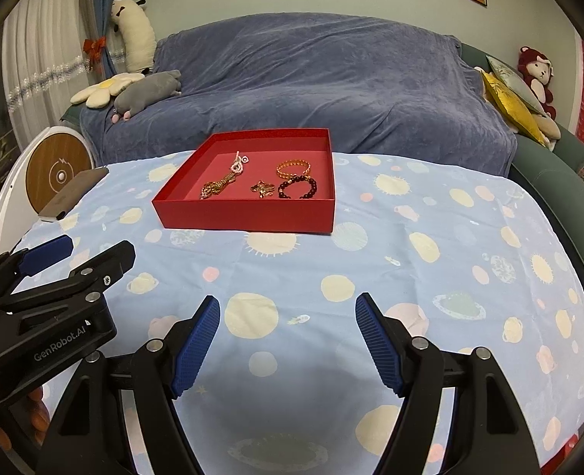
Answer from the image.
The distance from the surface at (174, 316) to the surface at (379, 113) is 89.2 cm.
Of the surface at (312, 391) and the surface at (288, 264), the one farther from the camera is the surface at (288, 264).
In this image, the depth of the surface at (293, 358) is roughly 18.5 cm.
